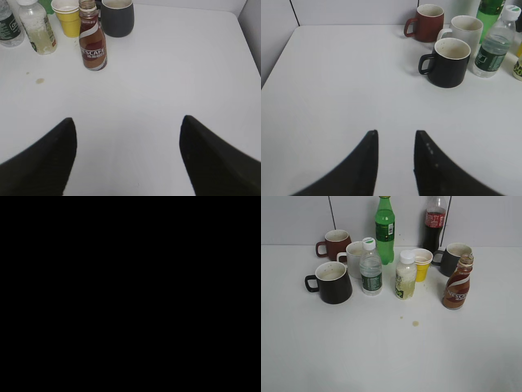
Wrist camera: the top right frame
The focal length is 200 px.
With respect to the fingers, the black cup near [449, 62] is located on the right.
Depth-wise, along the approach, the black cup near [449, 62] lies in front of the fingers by 32.4cm.
